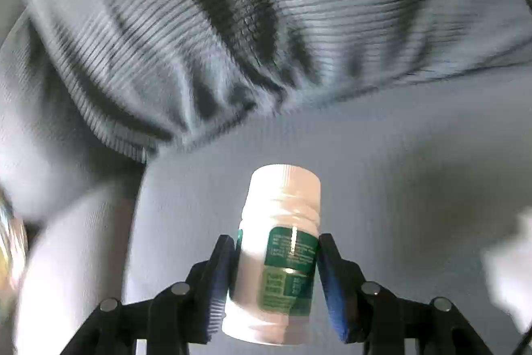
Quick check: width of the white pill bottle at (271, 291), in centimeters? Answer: Something like 3.3 centimeters.
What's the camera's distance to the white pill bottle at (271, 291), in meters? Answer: The depth is 0.088 meters.
